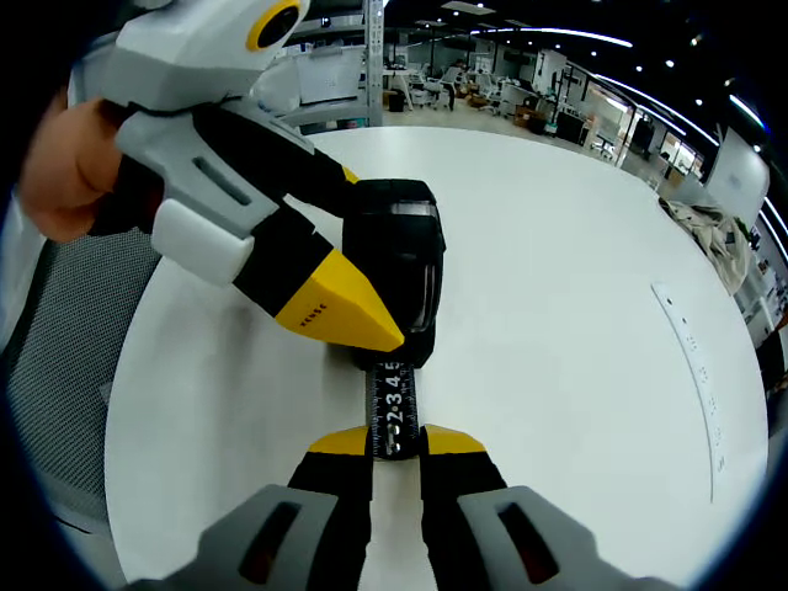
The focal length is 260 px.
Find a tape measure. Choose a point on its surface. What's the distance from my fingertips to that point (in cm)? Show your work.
Where the fingertips would meet: at (406, 423), depth: about 12.5 cm
Tape measure: at (392, 378), depth: about 12.8 cm
Ahead = object depth - fingertip depth = 12.8 - 12.5 = 0.3 cm
Right of the fingertips: about -0.7 cm
Down from the fingertips: about -2.4 cm
Distance = sqrt(ahead^2 + right^2 + down^2) = sqrt(0.3^2 + (-0.7)^2 + (-2.4)^2) = 2.5 cm
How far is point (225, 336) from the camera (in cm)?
15.7
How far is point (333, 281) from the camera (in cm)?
8.0
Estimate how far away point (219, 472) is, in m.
0.10
